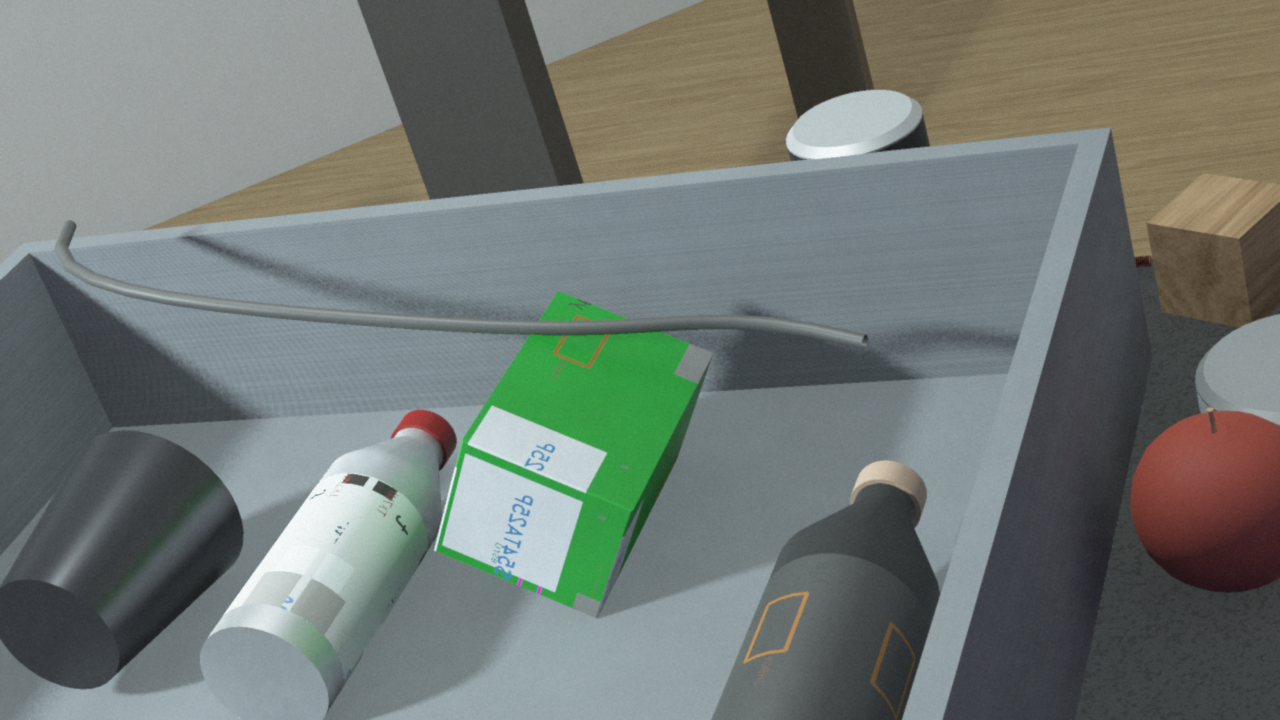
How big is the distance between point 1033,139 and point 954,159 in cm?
3.6

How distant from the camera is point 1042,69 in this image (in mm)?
3502

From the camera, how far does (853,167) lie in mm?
953

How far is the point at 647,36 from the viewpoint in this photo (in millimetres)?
4137

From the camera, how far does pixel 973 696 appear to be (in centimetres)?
65.3

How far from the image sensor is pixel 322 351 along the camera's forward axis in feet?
3.663

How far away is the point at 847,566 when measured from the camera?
0.785m

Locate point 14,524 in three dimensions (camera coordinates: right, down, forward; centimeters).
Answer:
(-33.5, 8.8, 111.9)

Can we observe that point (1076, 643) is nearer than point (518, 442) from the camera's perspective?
Yes

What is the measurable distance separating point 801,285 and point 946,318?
0.231 feet

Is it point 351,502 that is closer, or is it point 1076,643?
point 1076,643

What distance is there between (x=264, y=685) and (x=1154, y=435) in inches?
15.80

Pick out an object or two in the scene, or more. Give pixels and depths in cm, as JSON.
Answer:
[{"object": "bottle", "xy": [842, 612], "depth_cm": 76.4}]

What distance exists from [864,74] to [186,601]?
247.0 centimetres

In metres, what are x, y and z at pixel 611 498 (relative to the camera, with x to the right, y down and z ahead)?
(-0.012, 0.058, 0.873)

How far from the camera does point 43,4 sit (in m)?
3.775

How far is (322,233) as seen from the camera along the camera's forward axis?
1.071 metres
